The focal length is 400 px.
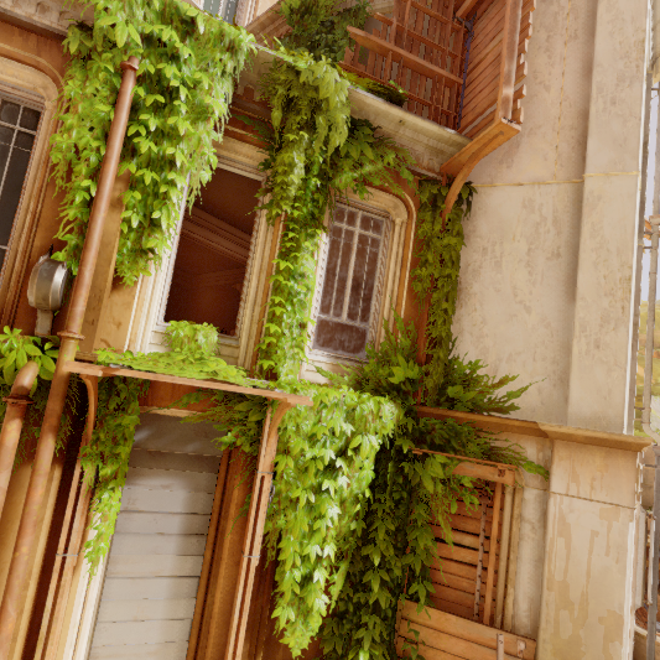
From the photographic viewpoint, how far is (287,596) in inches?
198

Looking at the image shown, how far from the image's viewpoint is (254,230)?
6201 millimetres

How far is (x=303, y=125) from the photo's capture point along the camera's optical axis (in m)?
5.95

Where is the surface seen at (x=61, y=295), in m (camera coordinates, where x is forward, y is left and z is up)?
(4.39, 2.99, 0.38)

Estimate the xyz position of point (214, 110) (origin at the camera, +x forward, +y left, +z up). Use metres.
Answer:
(5.28, 1.50, 2.82)

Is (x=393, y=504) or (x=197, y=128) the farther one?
(x=393, y=504)

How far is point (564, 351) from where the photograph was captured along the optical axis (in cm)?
602

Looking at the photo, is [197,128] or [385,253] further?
[385,253]

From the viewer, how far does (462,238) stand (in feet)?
22.5

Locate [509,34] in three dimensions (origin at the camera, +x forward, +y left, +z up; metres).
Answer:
(6.11, -2.63, 4.32)

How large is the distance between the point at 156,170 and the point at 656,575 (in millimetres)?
10458

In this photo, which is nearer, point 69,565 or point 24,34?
point 69,565

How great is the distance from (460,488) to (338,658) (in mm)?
3037

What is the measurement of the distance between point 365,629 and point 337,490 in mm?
2066

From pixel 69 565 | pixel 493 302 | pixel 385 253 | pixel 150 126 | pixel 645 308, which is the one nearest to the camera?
pixel 69 565

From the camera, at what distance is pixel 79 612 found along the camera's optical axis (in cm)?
460

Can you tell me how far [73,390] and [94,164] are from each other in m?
2.64

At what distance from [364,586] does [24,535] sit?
14.4 feet

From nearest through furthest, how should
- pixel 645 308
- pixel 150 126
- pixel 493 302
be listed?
pixel 150 126
pixel 493 302
pixel 645 308

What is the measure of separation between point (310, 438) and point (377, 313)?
2433 mm

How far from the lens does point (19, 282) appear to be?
4747mm

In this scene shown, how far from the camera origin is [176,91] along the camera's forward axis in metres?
5.18

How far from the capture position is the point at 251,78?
5894mm
